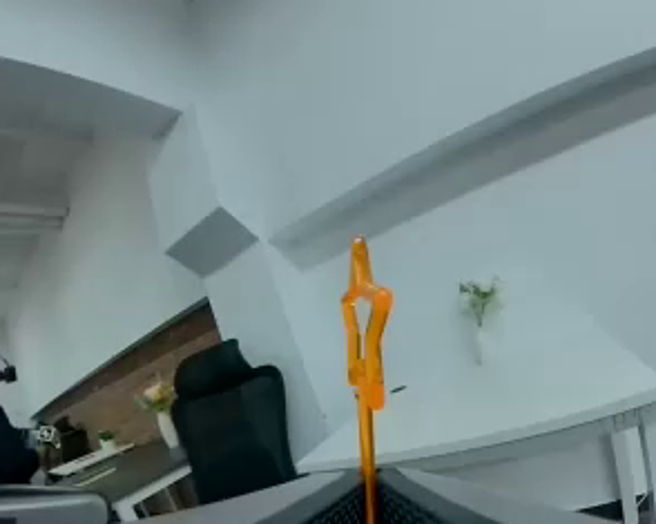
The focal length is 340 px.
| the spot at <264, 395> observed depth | 46.3 inches |
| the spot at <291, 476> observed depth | 42.3 inches |
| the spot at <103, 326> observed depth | 88.8 inches |
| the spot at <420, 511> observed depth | 2.5 inches |
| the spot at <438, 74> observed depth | 40.0 inches |
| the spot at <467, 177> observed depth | 43.4 inches |
